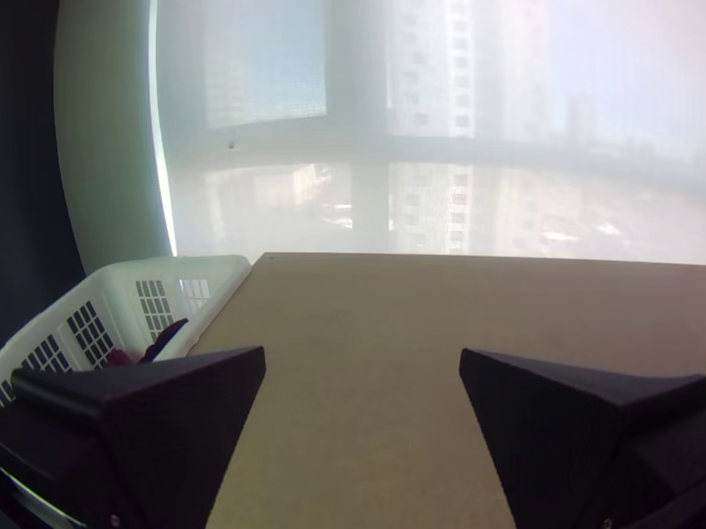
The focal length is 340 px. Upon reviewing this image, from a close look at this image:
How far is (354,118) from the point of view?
0.700m

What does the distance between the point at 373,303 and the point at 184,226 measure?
685 millimetres

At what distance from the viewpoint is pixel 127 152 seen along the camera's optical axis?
809 millimetres

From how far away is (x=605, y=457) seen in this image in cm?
3.5

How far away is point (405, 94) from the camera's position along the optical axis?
66.4 centimetres

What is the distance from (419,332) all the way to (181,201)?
0.767m

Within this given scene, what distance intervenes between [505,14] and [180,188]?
923mm

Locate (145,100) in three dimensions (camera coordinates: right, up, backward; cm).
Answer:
(-58.5, 46.4, -73.9)

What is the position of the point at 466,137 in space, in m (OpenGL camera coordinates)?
(0.248, 0.282, -0.681)

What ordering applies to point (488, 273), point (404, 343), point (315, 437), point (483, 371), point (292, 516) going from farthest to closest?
point (488, 273)
point (404, 343)
point (315, 437)
point (292, 516)
point (483, 371)

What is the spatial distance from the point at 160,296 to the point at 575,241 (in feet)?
3.187

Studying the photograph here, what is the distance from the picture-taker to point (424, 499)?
18.8 centimetres

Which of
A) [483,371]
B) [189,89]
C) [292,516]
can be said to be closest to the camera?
[483,371]

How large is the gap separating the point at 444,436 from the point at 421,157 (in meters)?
0.613

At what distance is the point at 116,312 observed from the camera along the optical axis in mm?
616

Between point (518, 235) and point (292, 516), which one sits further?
point (518, 235)

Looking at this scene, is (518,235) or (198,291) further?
(518,235)

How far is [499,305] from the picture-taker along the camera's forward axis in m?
0.409

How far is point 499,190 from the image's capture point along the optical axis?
0.713 meters

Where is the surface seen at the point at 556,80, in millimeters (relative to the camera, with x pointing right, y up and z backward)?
(455, 419, -579)

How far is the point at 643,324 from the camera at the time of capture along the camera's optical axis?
1.065 feet

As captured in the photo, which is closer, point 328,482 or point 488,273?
point 328,482

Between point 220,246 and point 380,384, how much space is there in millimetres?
718
